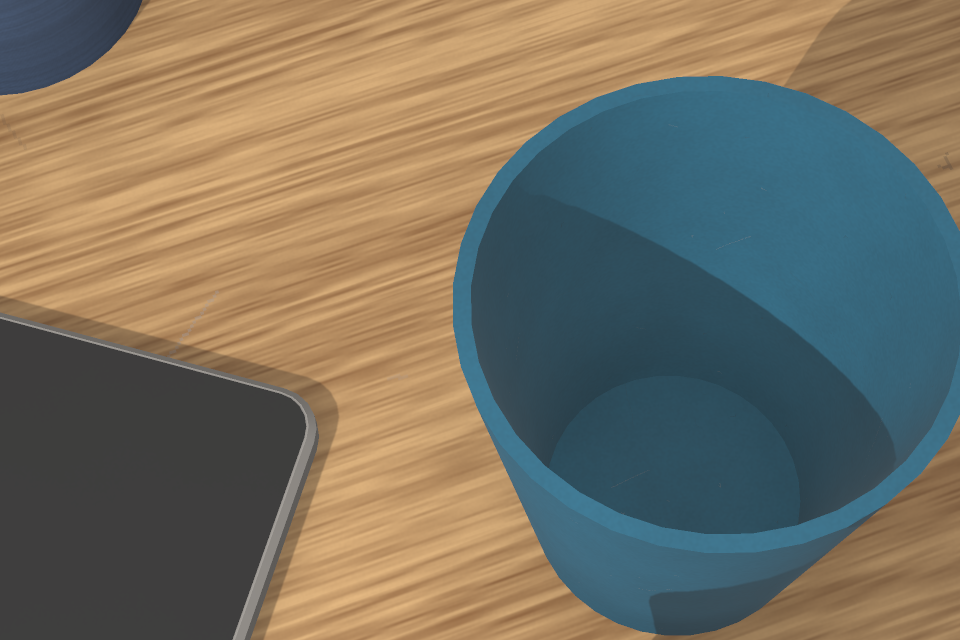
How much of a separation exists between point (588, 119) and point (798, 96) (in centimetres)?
3.6

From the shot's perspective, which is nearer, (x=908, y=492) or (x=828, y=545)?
(x=828, y=545)

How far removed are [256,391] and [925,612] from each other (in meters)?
0.148

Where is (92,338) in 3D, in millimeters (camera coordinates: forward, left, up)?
(390, 85, -4)

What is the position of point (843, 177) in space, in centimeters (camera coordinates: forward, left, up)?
(30.8, -6.3, 2.5)

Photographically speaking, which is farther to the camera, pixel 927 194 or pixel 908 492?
pixel 908 492

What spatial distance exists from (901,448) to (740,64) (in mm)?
152

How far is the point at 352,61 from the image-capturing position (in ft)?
1.397

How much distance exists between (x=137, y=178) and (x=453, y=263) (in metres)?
0.078

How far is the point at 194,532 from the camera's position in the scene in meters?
0.369

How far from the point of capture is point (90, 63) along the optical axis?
427mm

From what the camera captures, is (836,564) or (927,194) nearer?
(927,194)

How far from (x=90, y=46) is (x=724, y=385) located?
0.170 meters

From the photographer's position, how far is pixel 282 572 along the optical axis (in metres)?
0.374

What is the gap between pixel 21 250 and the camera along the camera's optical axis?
407mm

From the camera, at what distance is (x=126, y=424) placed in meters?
0.380

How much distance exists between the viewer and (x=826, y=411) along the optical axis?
1.159 feet

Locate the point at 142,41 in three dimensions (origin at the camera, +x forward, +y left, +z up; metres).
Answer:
(0.430, 0.082, 0.068)

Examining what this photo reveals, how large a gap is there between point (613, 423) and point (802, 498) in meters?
0.043

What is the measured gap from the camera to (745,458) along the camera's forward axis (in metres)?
0.377

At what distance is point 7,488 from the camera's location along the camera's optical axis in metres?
0.375
